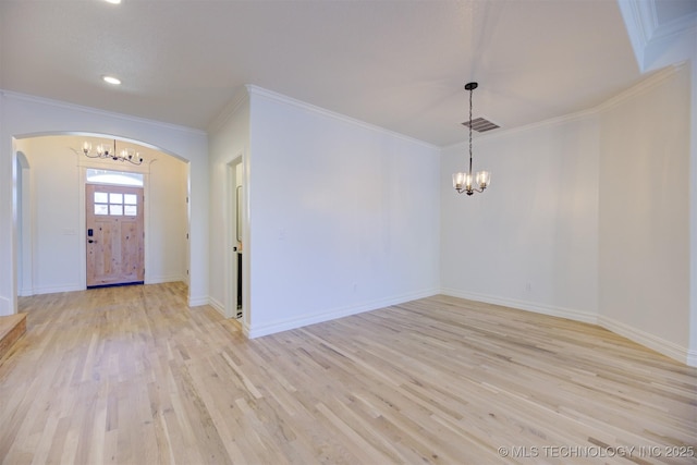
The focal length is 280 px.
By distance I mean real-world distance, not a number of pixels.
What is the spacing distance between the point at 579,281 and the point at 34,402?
5.94 meters

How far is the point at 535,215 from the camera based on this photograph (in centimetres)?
446

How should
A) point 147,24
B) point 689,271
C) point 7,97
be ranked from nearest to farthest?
point 147,24 < point 689,271 < point 7,97

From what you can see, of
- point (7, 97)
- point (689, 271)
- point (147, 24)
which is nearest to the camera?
point (147, 24)

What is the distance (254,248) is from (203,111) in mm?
2180

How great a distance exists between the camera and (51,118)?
12.0ft

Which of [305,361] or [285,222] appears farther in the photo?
[285,222]

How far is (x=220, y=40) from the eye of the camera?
246 cm

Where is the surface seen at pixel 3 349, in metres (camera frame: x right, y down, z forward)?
(-3.44, 1.16, 2.81)

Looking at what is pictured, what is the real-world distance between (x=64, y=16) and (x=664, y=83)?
5577 millimetres

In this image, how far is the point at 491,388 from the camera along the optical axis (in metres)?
2.29

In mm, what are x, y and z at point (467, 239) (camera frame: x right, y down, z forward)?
(2236, 123, 5281)

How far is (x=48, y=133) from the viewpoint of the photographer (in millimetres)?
3707

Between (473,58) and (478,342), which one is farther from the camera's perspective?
(478,342)

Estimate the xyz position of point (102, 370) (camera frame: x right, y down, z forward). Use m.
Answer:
(-2.22, 1.25, 2.54)

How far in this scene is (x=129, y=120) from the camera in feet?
13.5

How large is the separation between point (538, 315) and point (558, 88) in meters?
3.11

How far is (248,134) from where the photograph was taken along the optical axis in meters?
3.34

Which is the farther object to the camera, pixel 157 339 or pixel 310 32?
pixel 157 339

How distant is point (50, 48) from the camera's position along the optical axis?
8.48ft

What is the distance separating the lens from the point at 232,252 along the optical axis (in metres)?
4.13

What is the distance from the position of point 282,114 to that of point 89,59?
188 cm

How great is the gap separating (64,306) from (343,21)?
19.2 feet
